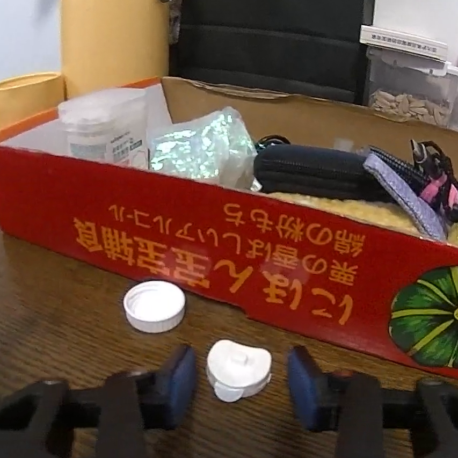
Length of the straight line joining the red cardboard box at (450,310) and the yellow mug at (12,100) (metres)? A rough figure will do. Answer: About 0.44 metres
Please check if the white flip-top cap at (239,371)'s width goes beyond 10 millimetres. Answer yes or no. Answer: Yes
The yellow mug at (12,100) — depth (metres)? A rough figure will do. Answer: About 0.36 metres
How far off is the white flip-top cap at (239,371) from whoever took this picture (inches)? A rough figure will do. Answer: About 6 inches
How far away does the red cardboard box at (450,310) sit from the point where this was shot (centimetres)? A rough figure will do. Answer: About 15 centimetres
